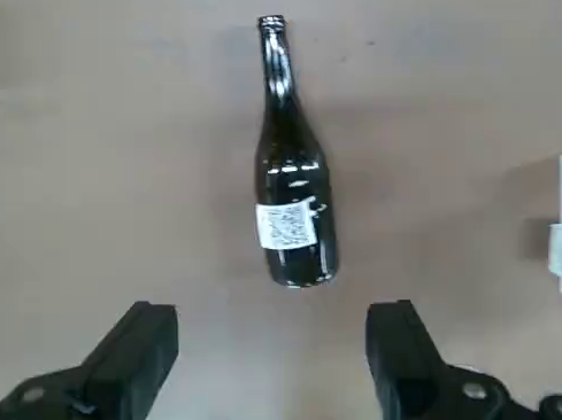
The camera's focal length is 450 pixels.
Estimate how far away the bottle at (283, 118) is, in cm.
48.4
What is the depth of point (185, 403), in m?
0.630
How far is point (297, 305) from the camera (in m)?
0.595
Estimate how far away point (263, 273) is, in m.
0.579
